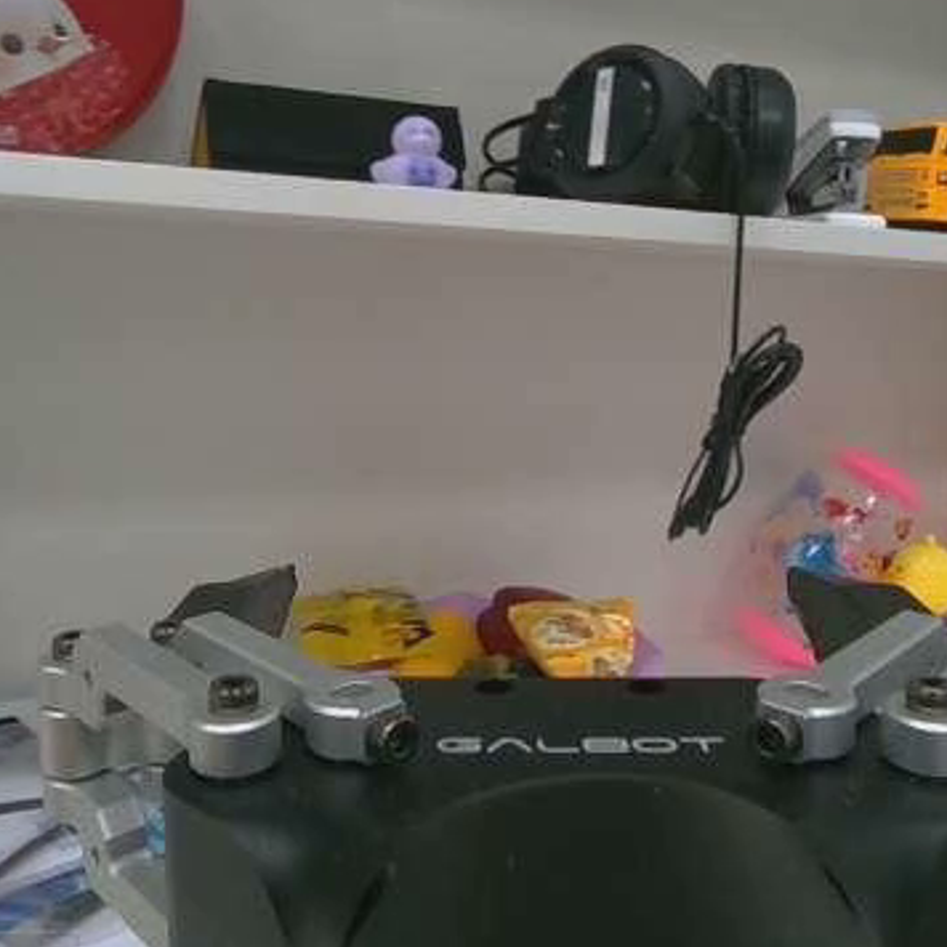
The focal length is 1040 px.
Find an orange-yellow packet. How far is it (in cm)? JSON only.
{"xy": [578, 639], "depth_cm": 65.2}
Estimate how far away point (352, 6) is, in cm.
72.6
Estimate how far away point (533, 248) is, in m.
0.795
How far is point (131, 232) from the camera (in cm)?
68.0
